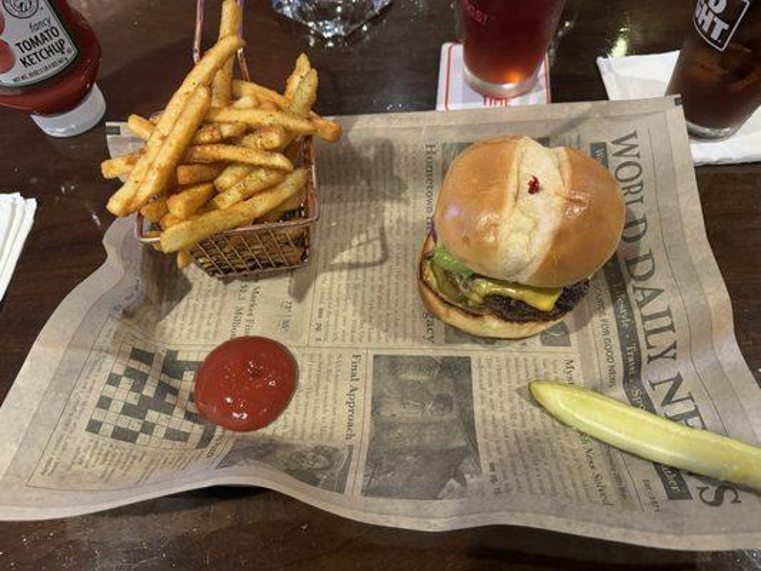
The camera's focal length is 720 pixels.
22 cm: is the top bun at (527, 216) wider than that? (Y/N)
N

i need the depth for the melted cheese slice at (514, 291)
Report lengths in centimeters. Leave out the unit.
44.9

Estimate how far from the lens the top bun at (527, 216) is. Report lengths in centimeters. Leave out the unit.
42.1

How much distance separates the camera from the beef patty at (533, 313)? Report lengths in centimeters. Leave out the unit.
45.2

